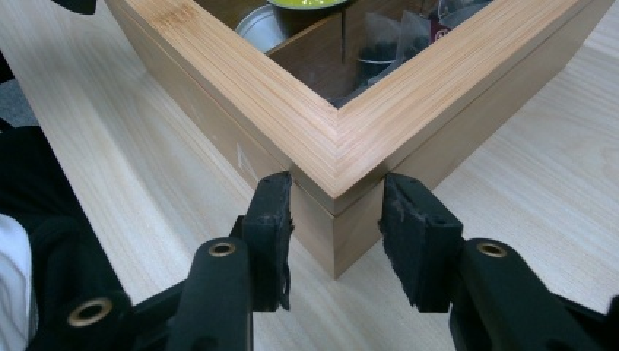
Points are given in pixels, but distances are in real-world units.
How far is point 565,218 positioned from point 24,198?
0.384 m

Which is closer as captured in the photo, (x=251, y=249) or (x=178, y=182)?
(x=251, y=249)

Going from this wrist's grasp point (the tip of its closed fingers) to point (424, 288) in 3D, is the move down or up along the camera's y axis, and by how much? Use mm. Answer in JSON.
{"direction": "down", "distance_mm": 19}

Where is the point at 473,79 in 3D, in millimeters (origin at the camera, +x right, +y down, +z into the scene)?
(54, -31, 103)

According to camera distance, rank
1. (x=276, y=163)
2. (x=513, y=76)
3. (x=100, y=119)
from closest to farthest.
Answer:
1. (x=276, y=163)
2. (x=513, y=76)
3. (x=100, y=119)

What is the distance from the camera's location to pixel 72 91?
0.838ft

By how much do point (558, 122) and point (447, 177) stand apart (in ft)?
0.291

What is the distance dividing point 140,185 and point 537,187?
0.239 meters

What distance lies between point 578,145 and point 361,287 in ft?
0.530

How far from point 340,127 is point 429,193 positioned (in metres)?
0.035

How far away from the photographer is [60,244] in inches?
8.44

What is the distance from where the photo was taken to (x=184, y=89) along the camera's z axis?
0.571ft

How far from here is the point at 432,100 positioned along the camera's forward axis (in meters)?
0.105

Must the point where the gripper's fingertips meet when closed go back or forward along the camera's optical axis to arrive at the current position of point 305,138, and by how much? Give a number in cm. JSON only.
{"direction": "back", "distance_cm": 2.5}

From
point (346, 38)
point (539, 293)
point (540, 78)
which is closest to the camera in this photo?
point (539, 293)

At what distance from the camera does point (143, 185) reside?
201mm

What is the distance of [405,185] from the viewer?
0.275 ft

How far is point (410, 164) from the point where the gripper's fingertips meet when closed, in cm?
2.8

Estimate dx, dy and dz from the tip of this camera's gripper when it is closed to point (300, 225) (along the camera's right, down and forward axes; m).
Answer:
(-0.013, 0.015, 0.025)

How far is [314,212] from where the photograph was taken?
9.7cm

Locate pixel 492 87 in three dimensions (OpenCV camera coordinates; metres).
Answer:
(0.066, -0.031, 0.112)

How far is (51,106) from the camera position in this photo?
0.814 ft

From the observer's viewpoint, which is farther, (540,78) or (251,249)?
(540,78)

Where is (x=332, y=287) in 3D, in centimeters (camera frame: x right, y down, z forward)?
(1.2, 5.6, 15.8)

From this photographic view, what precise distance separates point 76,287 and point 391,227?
0.220 meters

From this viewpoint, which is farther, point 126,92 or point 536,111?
point 126,92

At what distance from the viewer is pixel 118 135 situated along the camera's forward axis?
22.6 centimetres
